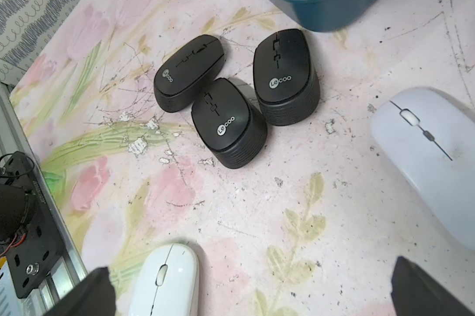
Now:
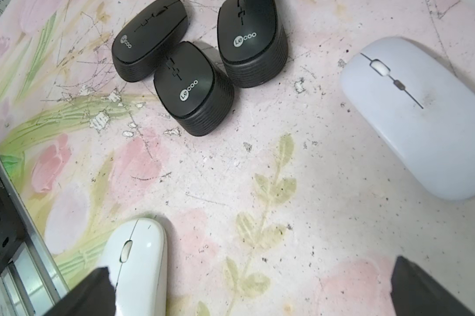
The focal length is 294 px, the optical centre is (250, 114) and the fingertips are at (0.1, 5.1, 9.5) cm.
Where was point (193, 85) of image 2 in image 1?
[230, 121]
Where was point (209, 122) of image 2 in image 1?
[244, 157]
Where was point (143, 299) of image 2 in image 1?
out of view
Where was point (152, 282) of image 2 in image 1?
[185, 307]
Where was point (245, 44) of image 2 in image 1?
[280, 86]
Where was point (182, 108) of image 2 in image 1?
[219, 142]
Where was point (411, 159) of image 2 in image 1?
[439, 207]
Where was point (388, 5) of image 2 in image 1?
[417, 55]
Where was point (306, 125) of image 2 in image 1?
[336, 165]
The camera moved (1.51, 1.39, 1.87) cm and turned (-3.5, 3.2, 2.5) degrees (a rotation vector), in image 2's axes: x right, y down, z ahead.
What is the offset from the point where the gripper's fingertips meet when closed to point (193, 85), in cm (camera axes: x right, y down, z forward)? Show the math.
In image 1: (230, 121)
Lens distortion: small
Corrected for the turn = (230, 121) rotated by (3.5, -3.2, -2.5) degrees = (213, 104)
Parallax in x = 213 − 193 = 20 px
Pixels from centre = 213 − 250 = -37 px
Depth = (focal length × move right − pixels from centre × move ahead) / parallax = (294 × 1.51 − (-37) × 1.87) / 20 = (443.94 − (-69.19)) / 20 = 513.13 / 20 = 25.7 cm
Right of the camera ≈ -4.9 cm
Down from the camera ≈ -2.3 cm
Offset = (right, down, depth) − fingertips = (-4.9, -2.3, 25.7) − (0.1, 5.1, 9.5) = (-5.0, -7.4, 16.2) cm
If I closed now, would that point be between the fingertips? no
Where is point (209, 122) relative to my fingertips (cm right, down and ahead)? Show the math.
In image 1: (244, 157)
Lens distortion: small
Corrected for the turn = (244, 157) rotated by (3.5, -3.2, -2.5) degrees = (229, 139)
Parallax in x = 229 − 209 = 20 px
Pixels from centre = 229 − 250 = -21 px
Depth = (focal length × move right − pixels from centre × move ahead) / parallax = (294 × 1.51 − (-21) × 1.87) / 20 = (443.94 − (-39.27)) / 20 = 483.21 / 20 = 24.2 cm
Right of the camera = (x − centre x) × depth / focal length = (209 − 250) × 24.2 / 294 = -3.4 cm
Down from the camera = (y − centre y) × depth / focal length = (122 − 114) × 24.2 / 294 = 0.7 cm
Offset = (right, down, depth) − fingertips = (-3.4, 0.7, 24.2) − (0.1, 5.1, 9.5) = (-3.5, -4.4, 14.7) cm
If I closed now, would that point be between the fingertips? no
